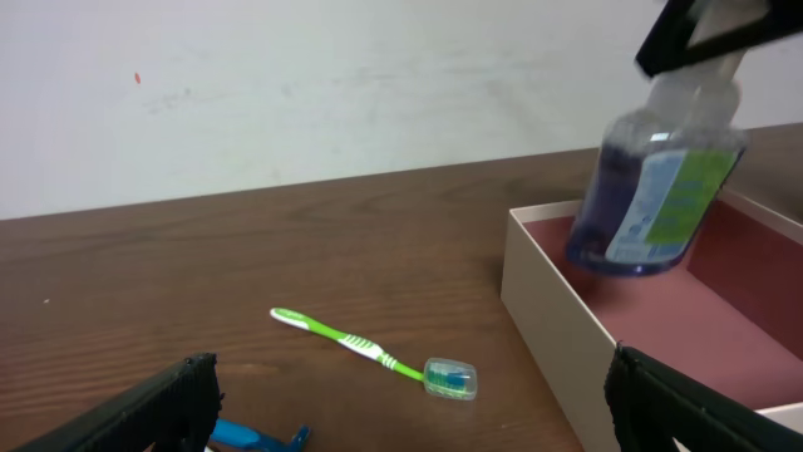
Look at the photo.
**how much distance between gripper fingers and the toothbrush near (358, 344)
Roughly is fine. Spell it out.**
Twenty-three centimetres

